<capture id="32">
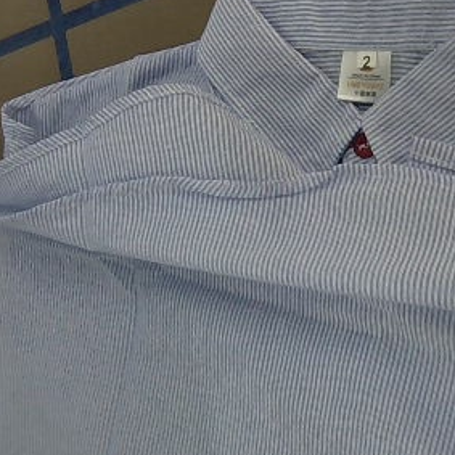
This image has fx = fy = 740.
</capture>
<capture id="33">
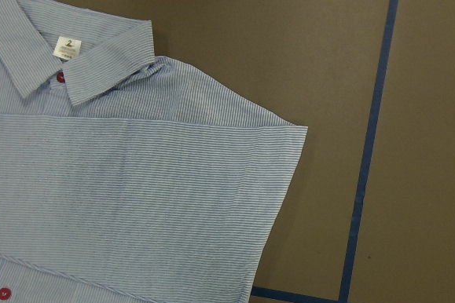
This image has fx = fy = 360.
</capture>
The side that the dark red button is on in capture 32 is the right.
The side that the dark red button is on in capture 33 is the left.
